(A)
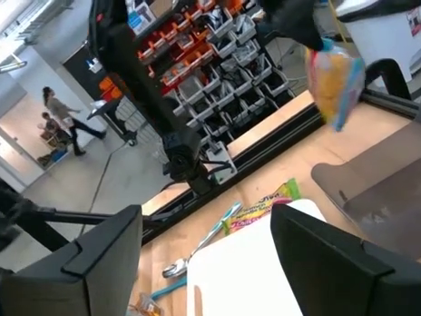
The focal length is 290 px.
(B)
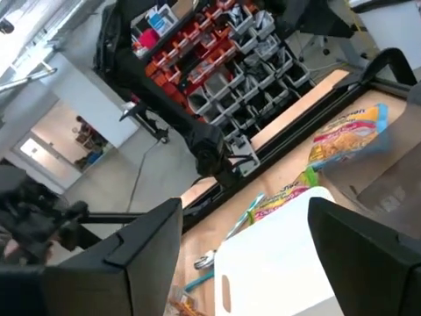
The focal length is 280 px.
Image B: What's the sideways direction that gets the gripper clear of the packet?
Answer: left
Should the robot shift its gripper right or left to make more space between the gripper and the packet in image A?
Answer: left
